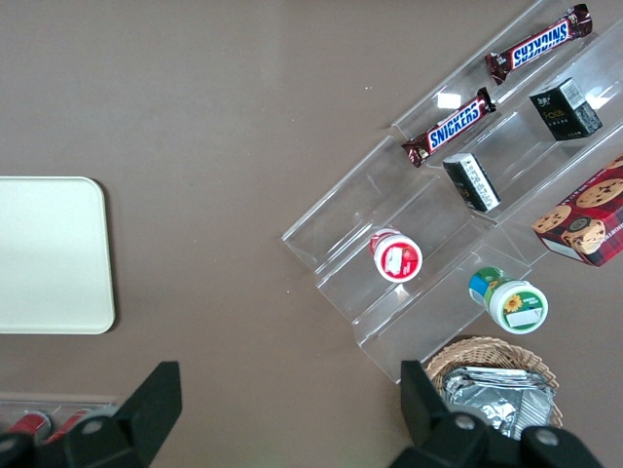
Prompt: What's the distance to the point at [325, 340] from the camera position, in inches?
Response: 24.9 inches

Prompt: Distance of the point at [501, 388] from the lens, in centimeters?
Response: 56.8 centimeters

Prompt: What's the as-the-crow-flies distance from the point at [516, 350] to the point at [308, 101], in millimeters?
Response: 485 millimeters

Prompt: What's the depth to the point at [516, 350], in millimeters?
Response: 585 millimeters

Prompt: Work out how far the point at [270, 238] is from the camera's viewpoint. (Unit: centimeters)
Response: 60.5 centimeters

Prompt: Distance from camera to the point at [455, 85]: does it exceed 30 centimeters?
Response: Yes

